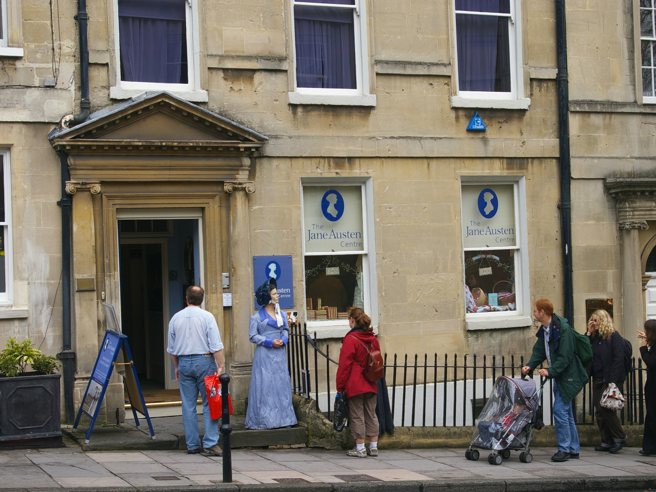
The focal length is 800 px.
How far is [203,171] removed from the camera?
35.9 ft

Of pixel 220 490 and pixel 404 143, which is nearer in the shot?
pixel 220 490

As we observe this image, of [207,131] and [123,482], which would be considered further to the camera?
[207,131]

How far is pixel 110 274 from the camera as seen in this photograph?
413 inches

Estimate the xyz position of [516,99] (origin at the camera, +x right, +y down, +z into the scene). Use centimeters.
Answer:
(297, -229, 1255)

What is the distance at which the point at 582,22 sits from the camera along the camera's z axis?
12970 millimetres

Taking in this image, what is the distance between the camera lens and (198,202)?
36.0 feet

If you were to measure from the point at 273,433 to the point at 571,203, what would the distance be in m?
6.36

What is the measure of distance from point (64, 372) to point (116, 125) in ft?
10.7

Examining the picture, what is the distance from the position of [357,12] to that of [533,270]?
484 cm

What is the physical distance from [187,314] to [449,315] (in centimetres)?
486

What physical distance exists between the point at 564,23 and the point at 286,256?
590cm

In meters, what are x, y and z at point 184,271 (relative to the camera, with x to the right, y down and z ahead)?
(-2.18, 0.39, 12.16)

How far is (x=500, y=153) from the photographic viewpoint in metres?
12.5

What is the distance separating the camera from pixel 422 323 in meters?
12.0

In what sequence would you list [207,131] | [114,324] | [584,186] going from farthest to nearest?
[584,186] > [207,131] > [114,324]

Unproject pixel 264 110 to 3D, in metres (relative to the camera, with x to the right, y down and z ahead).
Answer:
(-0.90, -1.93, 11.37)

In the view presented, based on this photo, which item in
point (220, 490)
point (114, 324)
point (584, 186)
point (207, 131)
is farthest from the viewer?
point (584, 186)

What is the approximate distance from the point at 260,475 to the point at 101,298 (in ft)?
12.6

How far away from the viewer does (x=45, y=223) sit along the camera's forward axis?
1025 cm

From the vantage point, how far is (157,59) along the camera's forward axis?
11.2 meters

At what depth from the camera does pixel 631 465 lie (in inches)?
366

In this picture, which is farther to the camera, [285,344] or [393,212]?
[393,212]
